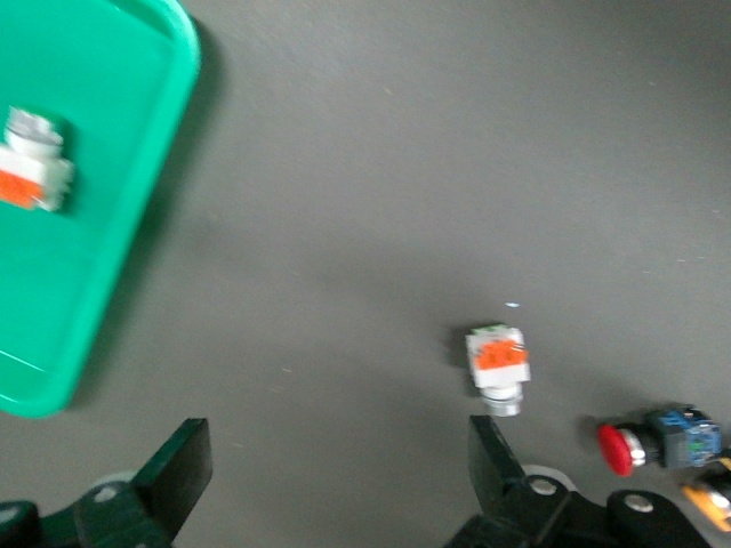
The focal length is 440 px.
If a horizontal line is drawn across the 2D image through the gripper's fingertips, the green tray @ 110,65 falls above it.
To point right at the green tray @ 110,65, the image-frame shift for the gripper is up.
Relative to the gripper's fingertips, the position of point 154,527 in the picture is lower.
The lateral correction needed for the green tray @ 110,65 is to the left.
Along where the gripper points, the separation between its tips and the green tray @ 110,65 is 14.5cm.
